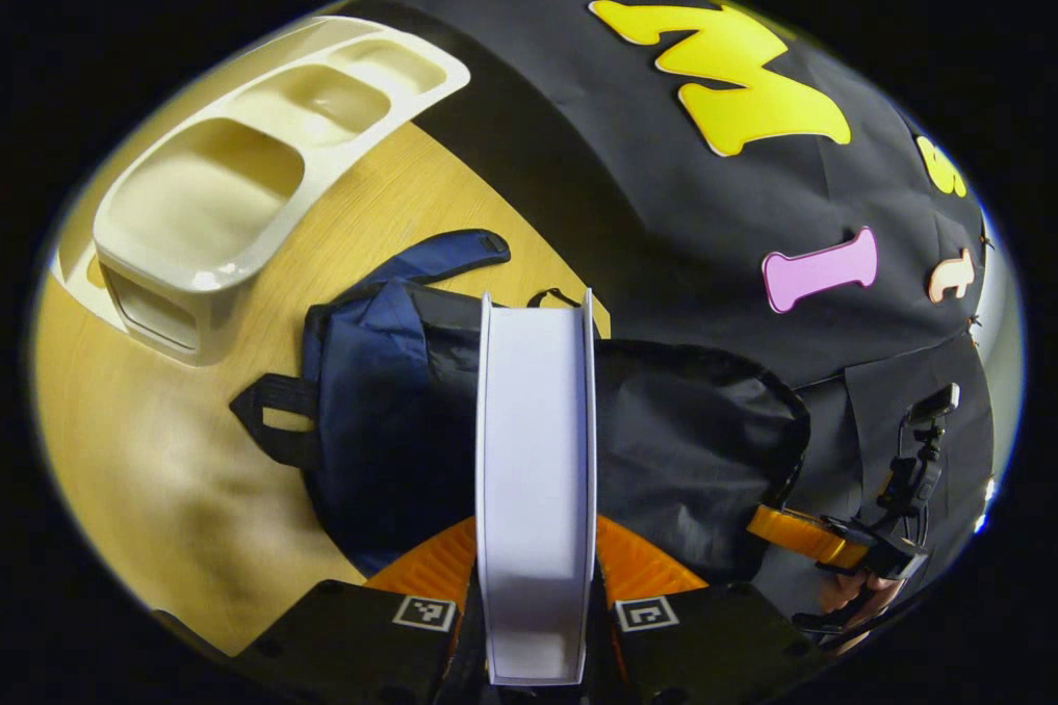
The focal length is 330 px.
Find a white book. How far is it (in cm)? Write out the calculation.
Position in the image: (538, 341)
Endpoints: (476, 488), (595, 488)
Size in the image = 595 - 476 = 119 px
Physical size ≈ 4.0 cm
Distance from the camera = focal length × physical size / size in the image = 330 × 4.0 / 119 = 11.1 cm
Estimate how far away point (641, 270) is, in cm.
56.9
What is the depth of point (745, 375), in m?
0.187
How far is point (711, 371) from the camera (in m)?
0.192
